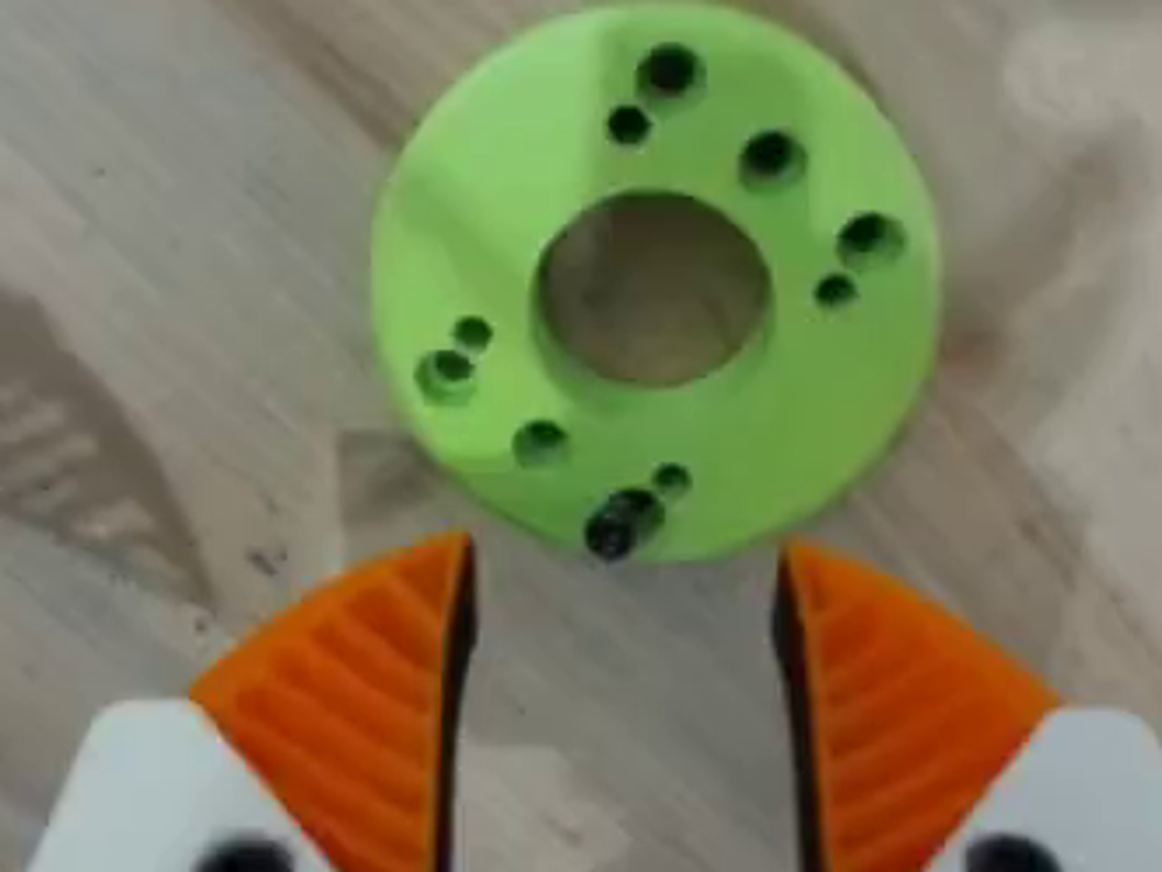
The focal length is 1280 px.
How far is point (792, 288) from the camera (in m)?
0.19
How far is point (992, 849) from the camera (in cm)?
12.0
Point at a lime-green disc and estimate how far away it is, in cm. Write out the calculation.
Pixel: (656, 92)
Endpoints: (376, 280), (936, 280)
Span in pixels = 936 − 376 = 560 px
Real span ≈ 8.5 cm
Depth = focal length × real span / span in pixels = 1280 × 8.5 / 560 = 19.4 cm
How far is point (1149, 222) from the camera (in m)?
0.21
